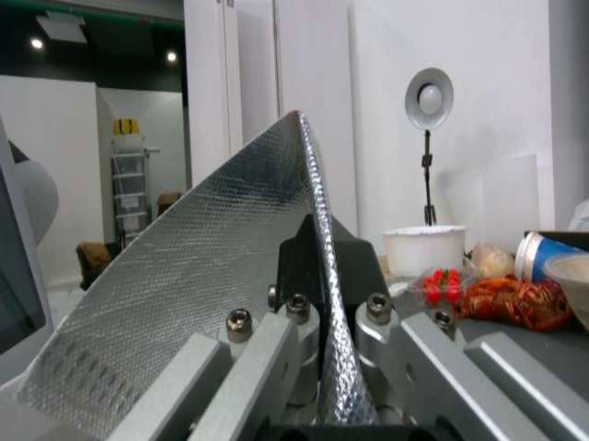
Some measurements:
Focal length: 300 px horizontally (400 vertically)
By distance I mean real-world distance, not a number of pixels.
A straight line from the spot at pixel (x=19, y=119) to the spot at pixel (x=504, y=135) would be 3.5 m long.
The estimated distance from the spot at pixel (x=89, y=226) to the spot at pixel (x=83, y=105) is 0.9 m.
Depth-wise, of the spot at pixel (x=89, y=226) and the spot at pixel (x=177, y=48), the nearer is the spot at pixel (x=89, y=226).
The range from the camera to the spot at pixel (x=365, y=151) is 1.5 m.
